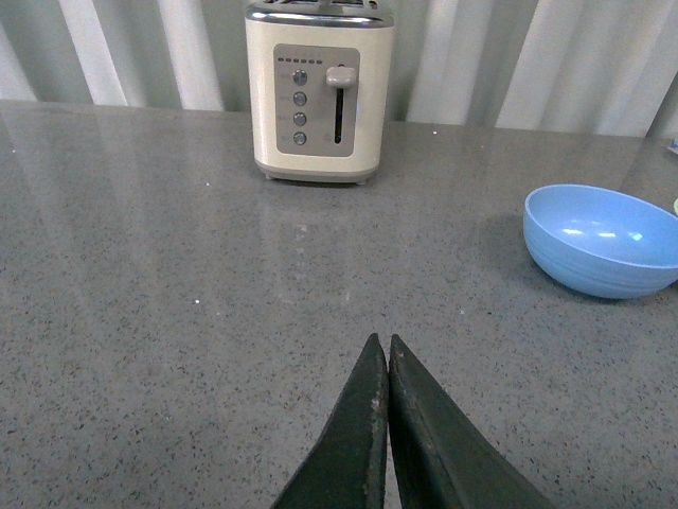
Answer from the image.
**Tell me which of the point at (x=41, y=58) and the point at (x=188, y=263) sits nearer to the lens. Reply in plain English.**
The point at (x=188, y=263), it seems.

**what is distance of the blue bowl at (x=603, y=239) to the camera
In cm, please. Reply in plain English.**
Estimated at 39.3 centimeters.

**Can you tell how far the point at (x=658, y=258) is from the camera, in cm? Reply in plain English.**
35.2 centimeters, roughly.

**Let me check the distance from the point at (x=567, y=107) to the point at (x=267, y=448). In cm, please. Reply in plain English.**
My estimate is 73.7 centimeters.

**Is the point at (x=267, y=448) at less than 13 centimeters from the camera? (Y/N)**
N

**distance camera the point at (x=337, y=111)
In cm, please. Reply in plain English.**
Estimated at 43.5 centimeters.

